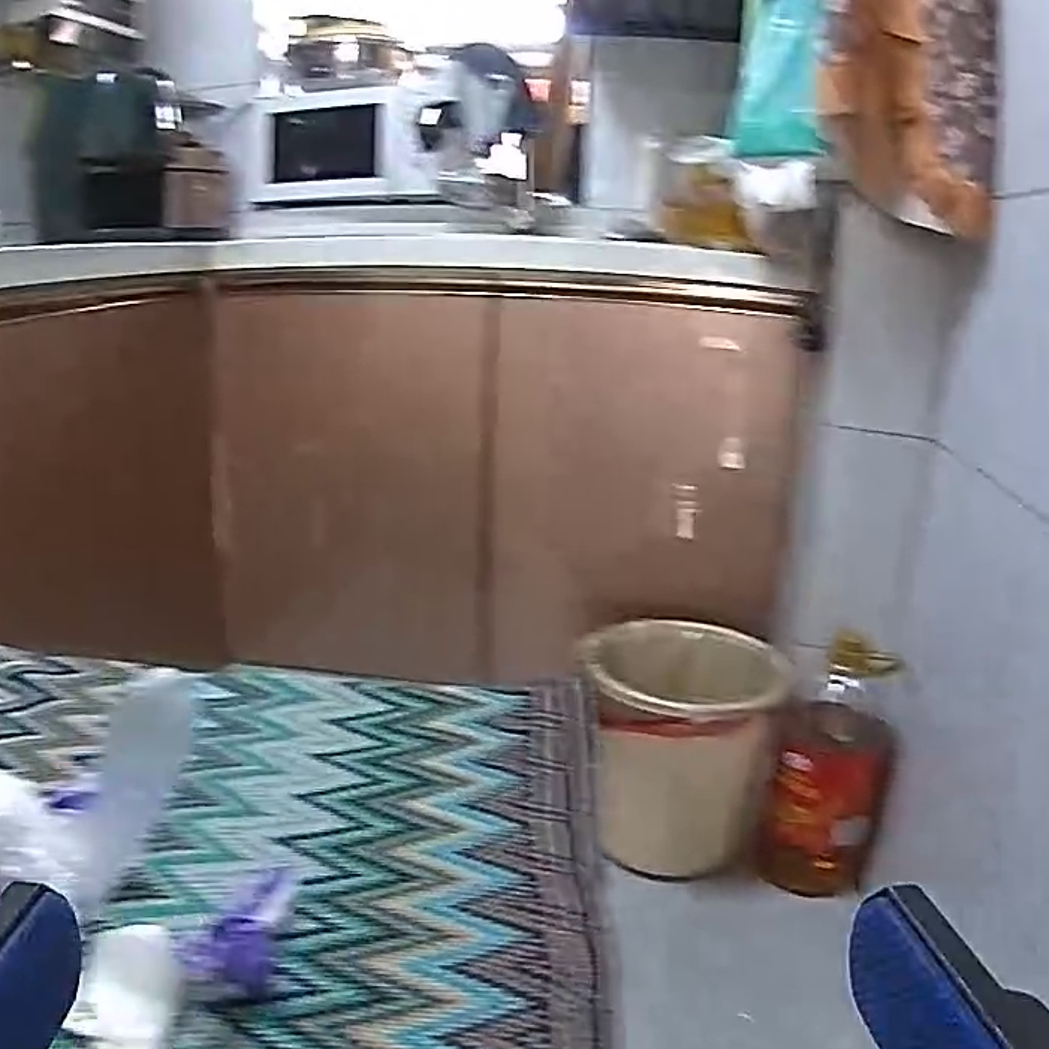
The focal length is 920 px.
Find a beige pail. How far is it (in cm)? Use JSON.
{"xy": [683, 750], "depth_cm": 109.3}
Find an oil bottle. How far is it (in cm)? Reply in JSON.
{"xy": [832, 787], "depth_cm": 109.0}
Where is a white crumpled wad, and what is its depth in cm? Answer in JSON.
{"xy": [136, 989], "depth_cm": 35.5}
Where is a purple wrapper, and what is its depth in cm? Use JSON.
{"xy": [241, 937], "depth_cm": 37.4}
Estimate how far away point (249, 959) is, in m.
0.371
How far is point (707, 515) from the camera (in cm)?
132.3
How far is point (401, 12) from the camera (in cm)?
167.0
